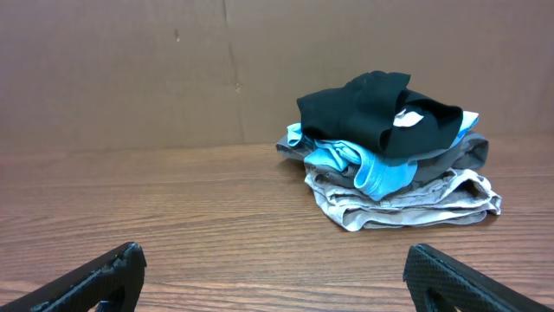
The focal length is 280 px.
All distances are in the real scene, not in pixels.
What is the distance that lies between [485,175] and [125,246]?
1.772 feet

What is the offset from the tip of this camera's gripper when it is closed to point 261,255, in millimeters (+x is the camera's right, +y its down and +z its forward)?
(-15, 86, 243)

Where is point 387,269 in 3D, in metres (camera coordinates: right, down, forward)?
(0.124, 0.125, 0.306)

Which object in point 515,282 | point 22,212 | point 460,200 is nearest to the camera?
point 515,282

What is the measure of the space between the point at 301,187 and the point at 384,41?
1.039 ft

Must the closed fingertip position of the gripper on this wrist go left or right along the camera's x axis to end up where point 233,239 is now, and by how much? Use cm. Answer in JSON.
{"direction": "left", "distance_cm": 5.4}

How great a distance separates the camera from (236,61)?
0.557m

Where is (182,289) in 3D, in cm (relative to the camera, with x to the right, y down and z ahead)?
(-10.0, 14.6, 30.1)

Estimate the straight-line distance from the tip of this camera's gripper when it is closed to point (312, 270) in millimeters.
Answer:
241

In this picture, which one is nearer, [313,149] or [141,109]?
[313,149]

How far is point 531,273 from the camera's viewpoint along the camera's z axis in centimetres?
28.8

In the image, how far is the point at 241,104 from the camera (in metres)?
0.599

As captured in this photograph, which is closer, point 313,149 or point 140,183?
point 313,149

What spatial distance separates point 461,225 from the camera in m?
0.356

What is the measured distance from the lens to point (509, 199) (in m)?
0.395

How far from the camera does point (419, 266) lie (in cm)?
8.7

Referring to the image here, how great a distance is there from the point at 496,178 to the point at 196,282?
475mm

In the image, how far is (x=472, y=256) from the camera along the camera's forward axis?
0.313 m

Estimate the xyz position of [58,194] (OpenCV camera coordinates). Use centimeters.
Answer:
(-38.9, 7.2, 50.1)

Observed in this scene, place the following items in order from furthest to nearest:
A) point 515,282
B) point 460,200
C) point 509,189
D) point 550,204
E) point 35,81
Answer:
point 35,81, point 509,189, point 550,204, point 460,200, point 515,282

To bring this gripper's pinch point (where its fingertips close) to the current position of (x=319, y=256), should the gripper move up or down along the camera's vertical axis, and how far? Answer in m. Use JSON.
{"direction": "down", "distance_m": 0.085}

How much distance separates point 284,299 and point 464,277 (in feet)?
0.811

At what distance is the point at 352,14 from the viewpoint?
505 millimetres

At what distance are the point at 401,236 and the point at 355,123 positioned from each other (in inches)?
5.99

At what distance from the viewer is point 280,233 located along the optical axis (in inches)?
14.58

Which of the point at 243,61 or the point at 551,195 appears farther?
the point at 243,61

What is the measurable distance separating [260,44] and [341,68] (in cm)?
16.5
